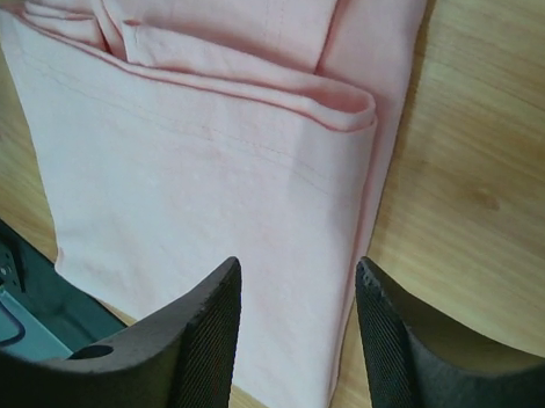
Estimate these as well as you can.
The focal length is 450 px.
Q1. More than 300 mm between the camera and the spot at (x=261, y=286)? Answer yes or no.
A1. No.

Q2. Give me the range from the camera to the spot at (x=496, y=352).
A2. Approx. 71 mm.

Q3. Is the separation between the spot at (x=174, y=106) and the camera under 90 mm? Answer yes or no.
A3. No.

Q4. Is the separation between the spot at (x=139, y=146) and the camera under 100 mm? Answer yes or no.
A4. No.

